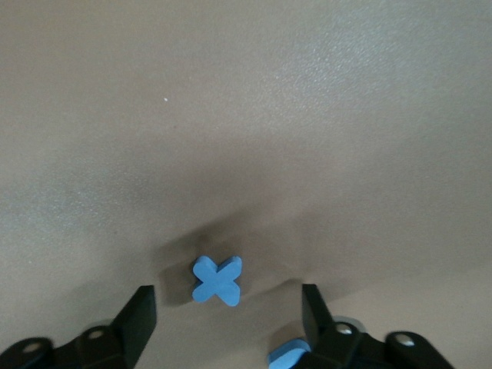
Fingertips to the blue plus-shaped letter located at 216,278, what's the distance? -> Close to 0.7 in.
